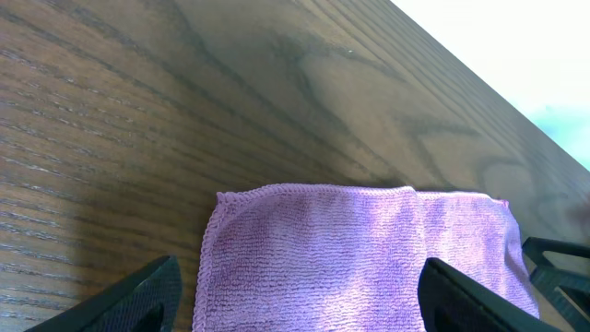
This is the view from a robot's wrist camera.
Weighing the surface at x=491, y=108 against the surface at x=379, y=19 for camera distance, the nearer is the surface at x=379, y=19.
Weighing the surface at x=65, y=215 against the surface at x=555, y=88 for camera distance, the nearer is the surface at x=65, y=215.
Weighing the surface at x=169, y=39 against the surface at x=412, y=287 for camera distance, the nearer is the surface at x=169, y=39.
The vector from the surface at x=491, y=108 to the surface at x=555, y=88 has a length of 73 mm.
The distance between the lens and the surface at x=28, y=195 is 104 mm.
